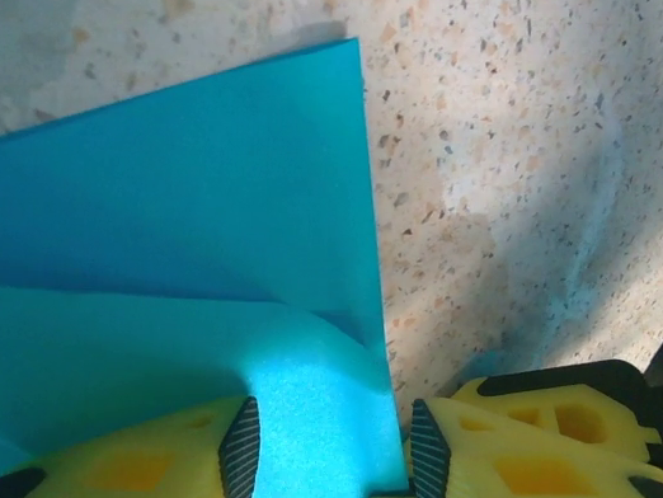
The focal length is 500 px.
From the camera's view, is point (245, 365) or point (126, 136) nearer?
point (126, 136)

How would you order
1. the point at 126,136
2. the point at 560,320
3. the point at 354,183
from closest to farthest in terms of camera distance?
the point at 126,136 → the point at 354,183 → the point at 560,320

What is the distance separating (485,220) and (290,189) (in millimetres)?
58

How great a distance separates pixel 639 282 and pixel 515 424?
15.3 centimetres

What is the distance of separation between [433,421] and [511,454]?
0.042ft

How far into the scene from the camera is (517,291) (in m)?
0.138

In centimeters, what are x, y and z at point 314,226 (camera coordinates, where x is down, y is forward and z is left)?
(-0.4, 8.2, 0.3)

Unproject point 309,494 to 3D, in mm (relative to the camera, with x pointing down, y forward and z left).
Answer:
(55, 111, 5)

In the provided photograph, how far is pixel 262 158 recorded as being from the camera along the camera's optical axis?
0.235 ft

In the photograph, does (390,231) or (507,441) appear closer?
(507,441)

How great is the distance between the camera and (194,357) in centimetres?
7.8

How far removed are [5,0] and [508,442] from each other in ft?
0.268

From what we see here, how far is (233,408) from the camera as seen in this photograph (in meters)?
0.081

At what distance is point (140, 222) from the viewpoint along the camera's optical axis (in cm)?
6.5

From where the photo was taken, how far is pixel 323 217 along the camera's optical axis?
0.271 feet

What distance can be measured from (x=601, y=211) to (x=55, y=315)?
5.83 inches

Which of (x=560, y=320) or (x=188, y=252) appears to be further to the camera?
(x=560, y=320)

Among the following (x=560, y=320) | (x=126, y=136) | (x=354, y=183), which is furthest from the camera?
(x=560, y=320)

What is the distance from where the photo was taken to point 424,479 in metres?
0.084

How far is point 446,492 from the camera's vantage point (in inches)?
2.77

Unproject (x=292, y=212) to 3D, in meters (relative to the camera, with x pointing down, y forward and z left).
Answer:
(-0.006, 0.078, 0.006)

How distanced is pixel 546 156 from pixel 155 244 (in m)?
0.096

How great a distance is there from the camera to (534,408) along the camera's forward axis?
121 millimetres
